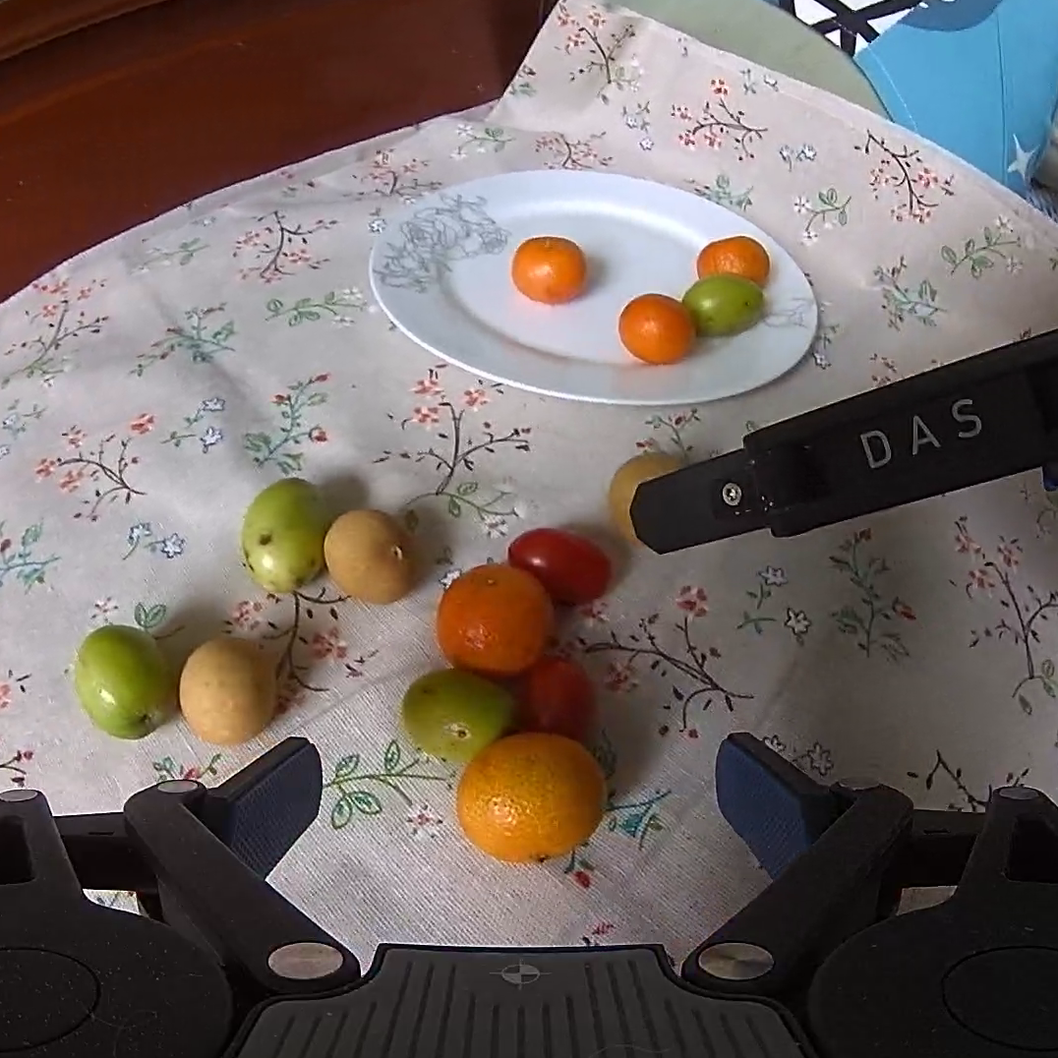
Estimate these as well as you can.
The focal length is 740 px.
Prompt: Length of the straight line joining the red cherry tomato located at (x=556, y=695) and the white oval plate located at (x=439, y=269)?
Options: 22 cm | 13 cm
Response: 22 cm

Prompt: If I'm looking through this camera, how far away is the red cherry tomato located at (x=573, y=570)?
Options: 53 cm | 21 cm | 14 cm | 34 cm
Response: 21 cm

